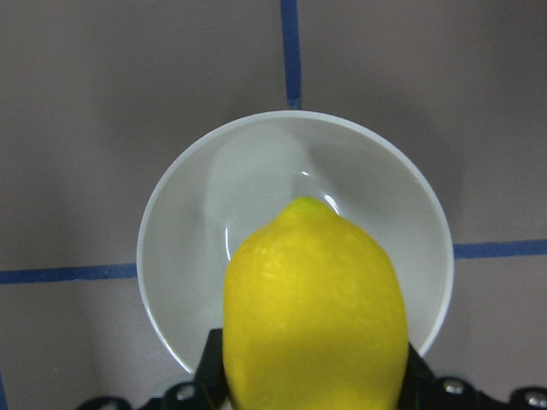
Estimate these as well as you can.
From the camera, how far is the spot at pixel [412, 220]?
204mm

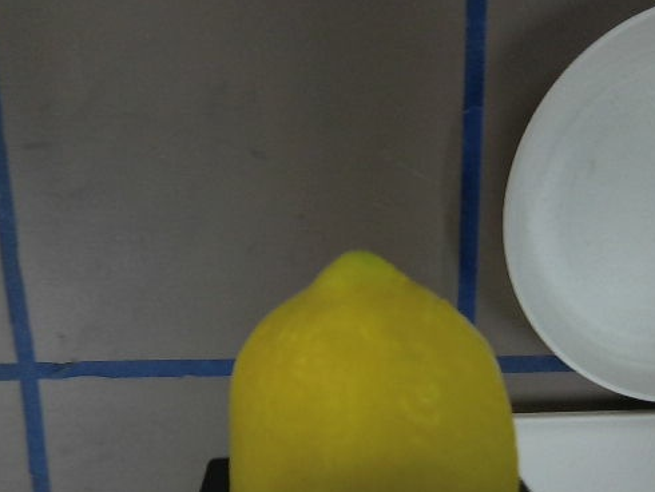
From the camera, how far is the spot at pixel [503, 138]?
316mm

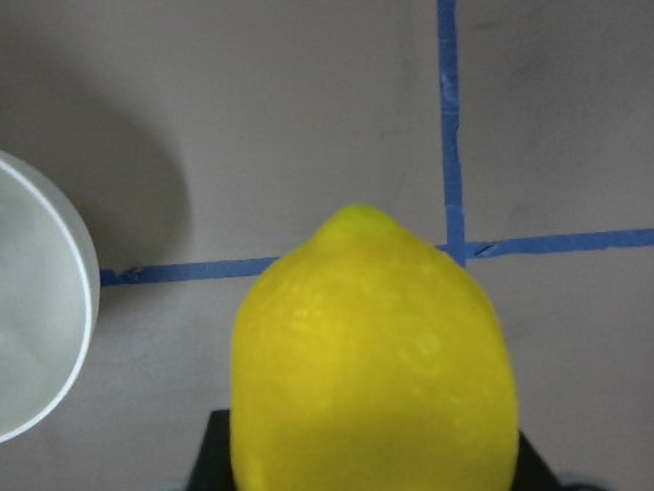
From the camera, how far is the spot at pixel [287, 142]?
326mm

